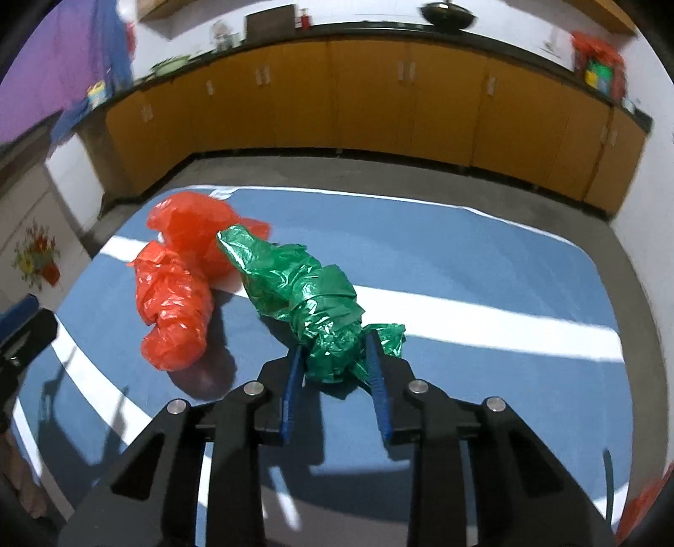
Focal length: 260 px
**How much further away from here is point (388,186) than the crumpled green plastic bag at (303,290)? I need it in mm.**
1072 millimeters.

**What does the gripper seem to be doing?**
Picking up a crumpled plastic bag.

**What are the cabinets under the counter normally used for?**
They are normally used for storing kitchen items such as dishes, pots and food.

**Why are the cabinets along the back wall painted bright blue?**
They aren't blue; they're brown.

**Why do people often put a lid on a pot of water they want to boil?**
The lid keeps heat in, so the water boils faster.

